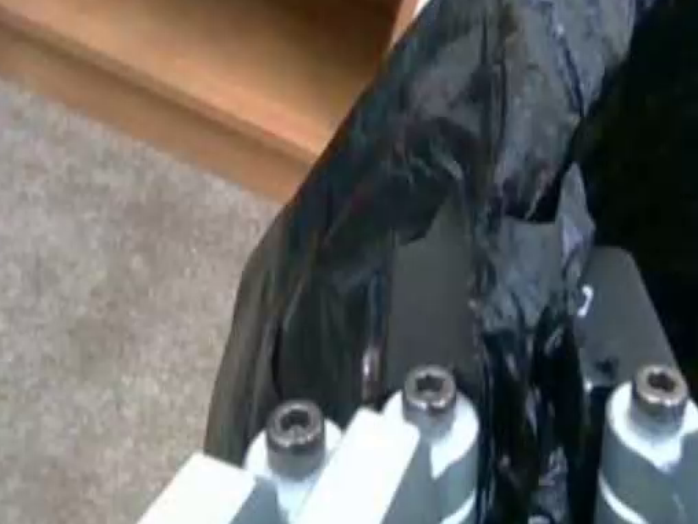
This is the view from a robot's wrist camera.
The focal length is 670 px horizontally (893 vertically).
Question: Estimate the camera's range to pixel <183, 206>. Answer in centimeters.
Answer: 65.5 centimetres

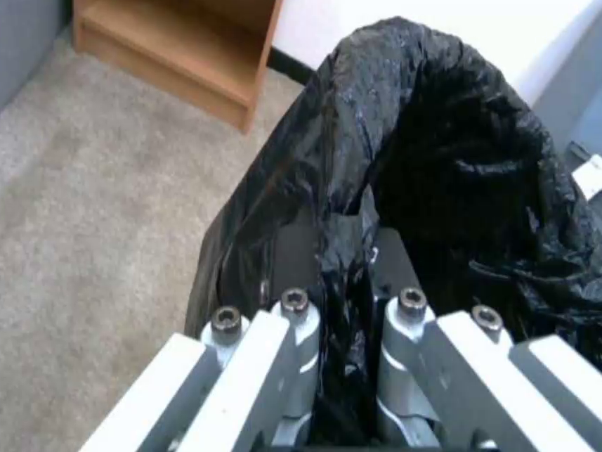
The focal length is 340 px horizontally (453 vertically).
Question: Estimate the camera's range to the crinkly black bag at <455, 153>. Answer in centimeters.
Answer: 23.5 centimetres

